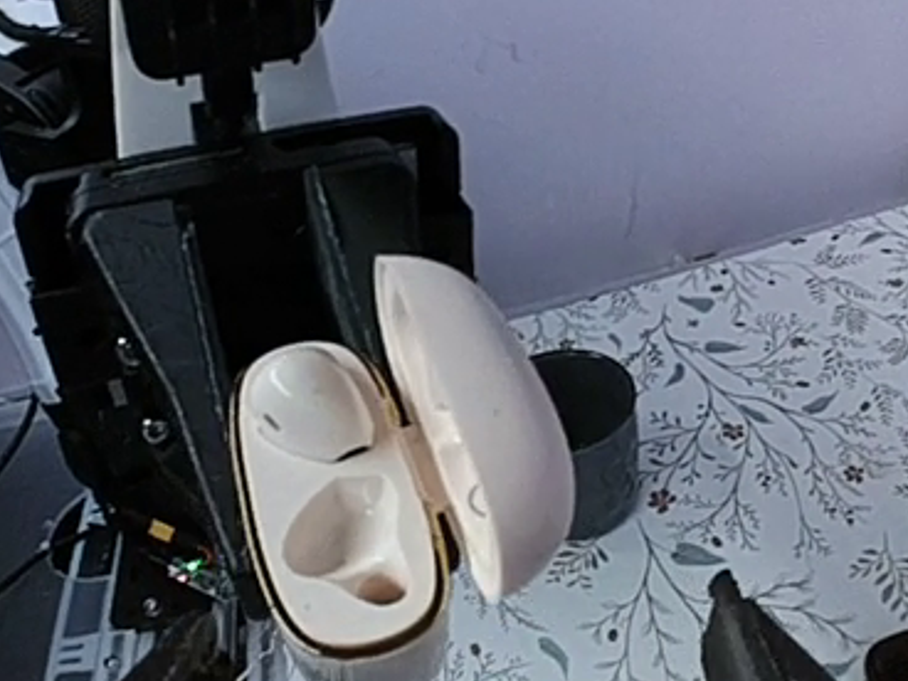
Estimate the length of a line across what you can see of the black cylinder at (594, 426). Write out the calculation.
Real size ≈ 11.0 cm
Opposite edges: (579, 351), (614, 525)
Size in pixels = √((614 - 579)² + (525 - 351)²) = 177 px
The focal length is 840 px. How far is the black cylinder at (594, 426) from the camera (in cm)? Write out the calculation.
Distance from the camera = focal length × real size / size in pixels = 840 × 11.0 / 177 = 52.2 cm
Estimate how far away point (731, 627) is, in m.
0.085
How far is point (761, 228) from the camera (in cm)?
79.6
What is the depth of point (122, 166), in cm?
17.2
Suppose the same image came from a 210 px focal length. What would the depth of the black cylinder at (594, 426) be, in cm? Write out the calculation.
Distance from the camera = focal length × real size / size in pixels = 210 × 11.0 / 177 = 13.1 cm
